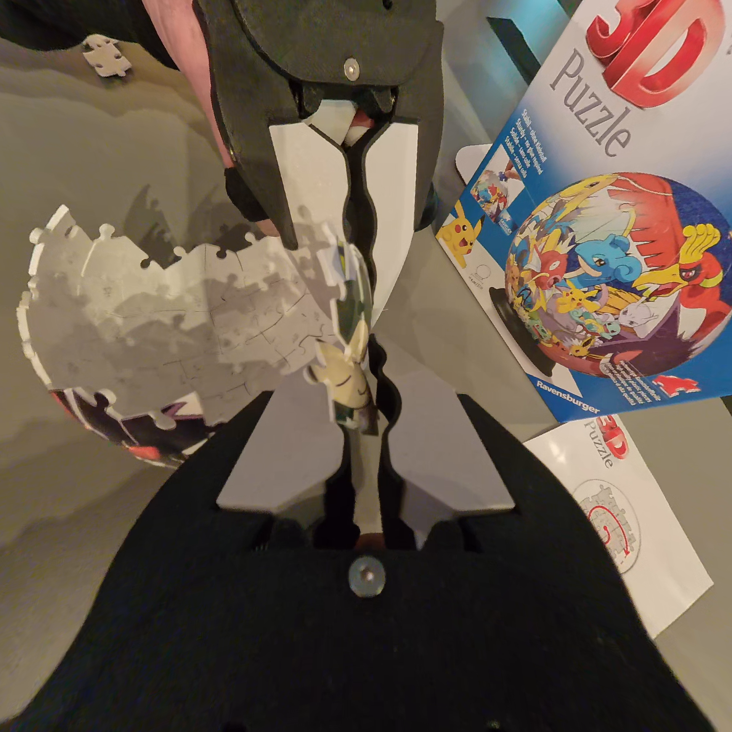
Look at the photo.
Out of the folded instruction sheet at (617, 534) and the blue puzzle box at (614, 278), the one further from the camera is the folded instruction sheet.
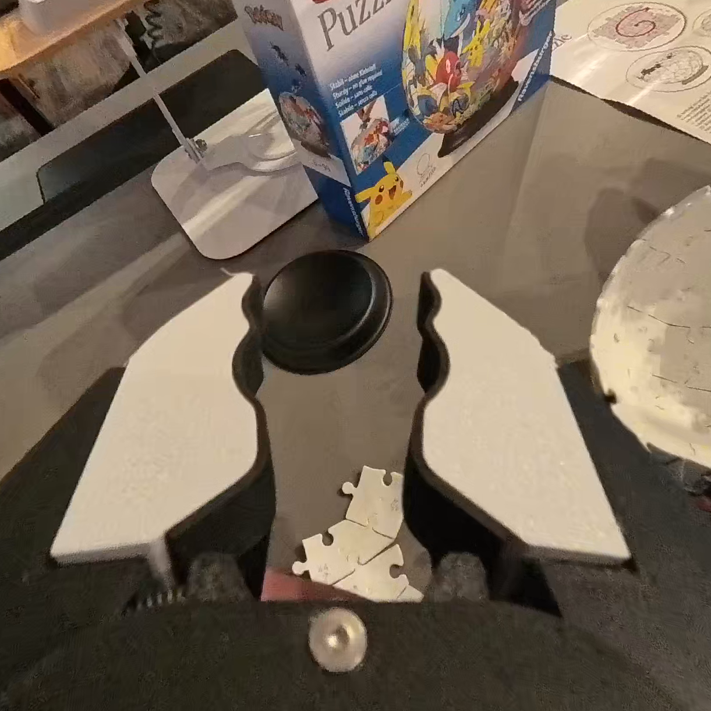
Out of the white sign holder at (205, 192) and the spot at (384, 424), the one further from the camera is the white sign holder at (205, 192).
